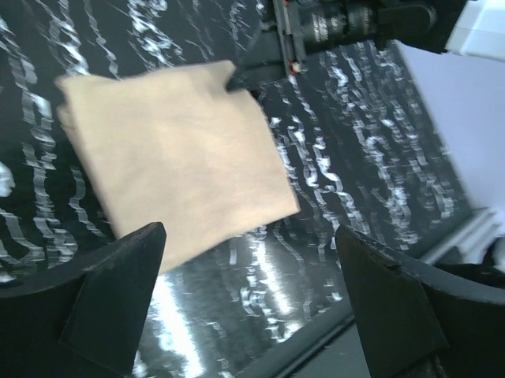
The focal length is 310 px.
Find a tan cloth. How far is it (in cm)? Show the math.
Location: (176, 151)
Edges: (143, 75), (218, 243)
Span in the image = √((218 - 143)² + (243 - 75)²) = 184 px
Physical span ≈ 21.6 cm
Depth = focal length × physical span / span in the image = 310 × 21.6 / 184 = 36.4 cm
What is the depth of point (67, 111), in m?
0.321
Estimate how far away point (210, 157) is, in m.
0.379
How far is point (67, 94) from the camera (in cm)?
31.2
